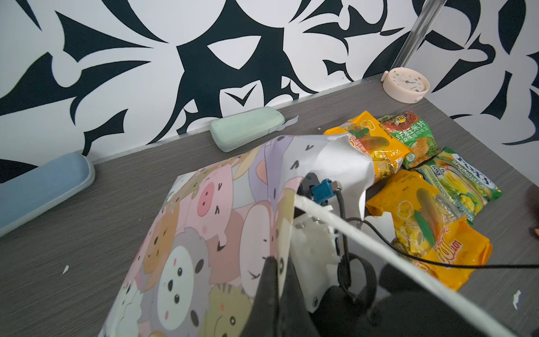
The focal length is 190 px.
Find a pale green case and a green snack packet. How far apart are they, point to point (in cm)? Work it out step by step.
Pale green case: pixel (234, 130), depth ≈ 42.8 cm
Green snack packet: pixel (459, 180), depth ≈ 40.2 cm
Gap in the image plane ≈ 49.6 cm
Depth gap = 42.8 − 40.2 = 2.6 cm
Total distance = √(gap in the image plane² + depth gap²) = √(49.6² + 2.6²) = 49.7 cm
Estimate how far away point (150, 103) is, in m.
0.41
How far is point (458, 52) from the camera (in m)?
0.55
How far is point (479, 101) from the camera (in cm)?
54.1
